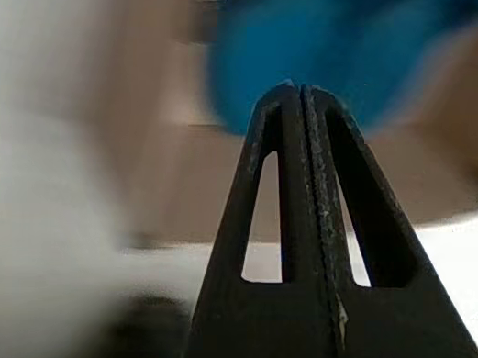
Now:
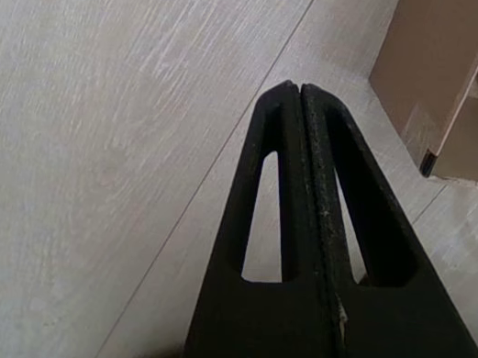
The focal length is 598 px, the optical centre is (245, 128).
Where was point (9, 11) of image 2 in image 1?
out of view
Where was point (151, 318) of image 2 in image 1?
out of view
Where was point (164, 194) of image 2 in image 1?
out of view
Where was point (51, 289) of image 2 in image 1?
out of view
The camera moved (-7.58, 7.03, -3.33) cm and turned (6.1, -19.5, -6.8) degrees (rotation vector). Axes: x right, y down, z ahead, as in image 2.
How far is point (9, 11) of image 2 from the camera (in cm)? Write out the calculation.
Match in image 1: out of view, so can't triangulate
Estimated depth ≈ 40.0 cm
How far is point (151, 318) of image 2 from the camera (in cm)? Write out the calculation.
Match in image 1: out of view, so can't triangulate
Estimated depth ≈ 58.4 cm
